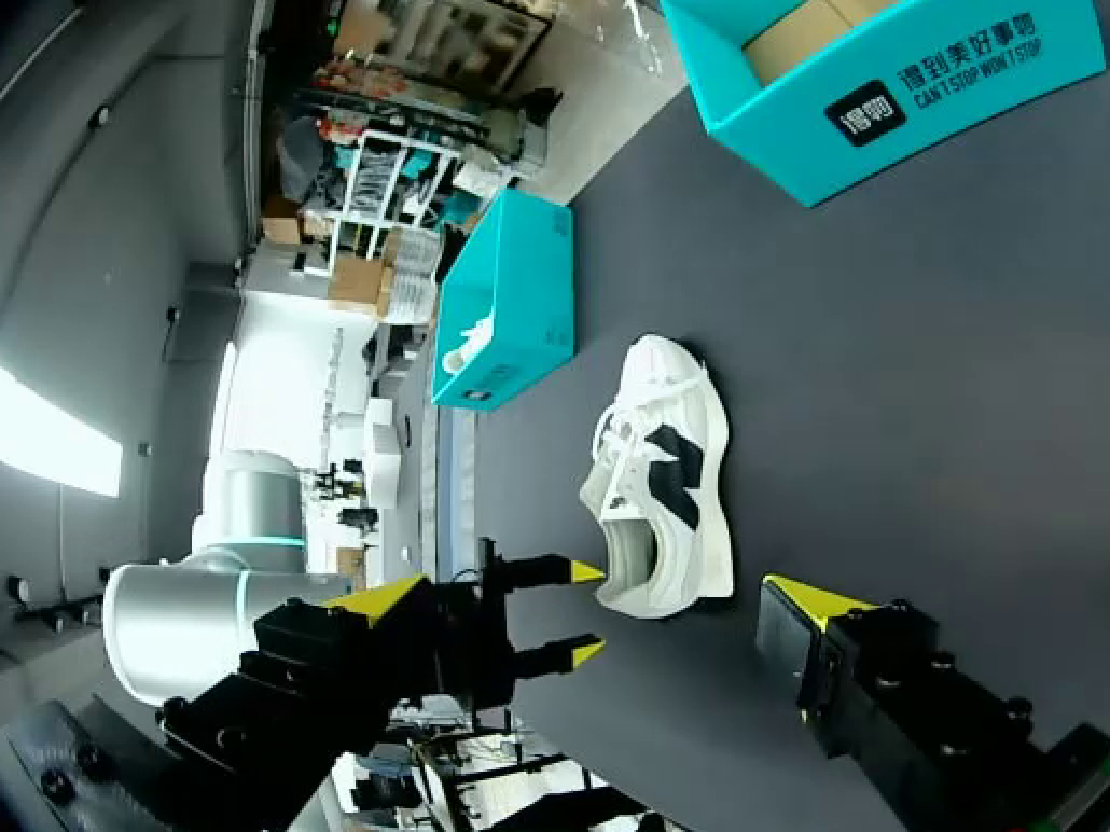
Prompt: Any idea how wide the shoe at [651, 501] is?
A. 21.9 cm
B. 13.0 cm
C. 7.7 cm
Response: B

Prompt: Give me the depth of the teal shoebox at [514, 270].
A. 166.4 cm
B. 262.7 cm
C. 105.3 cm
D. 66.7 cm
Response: D

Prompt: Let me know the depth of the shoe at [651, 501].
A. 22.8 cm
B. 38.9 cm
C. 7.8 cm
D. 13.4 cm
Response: B

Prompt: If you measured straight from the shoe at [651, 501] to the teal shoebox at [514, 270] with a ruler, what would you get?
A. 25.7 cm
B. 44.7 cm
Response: B

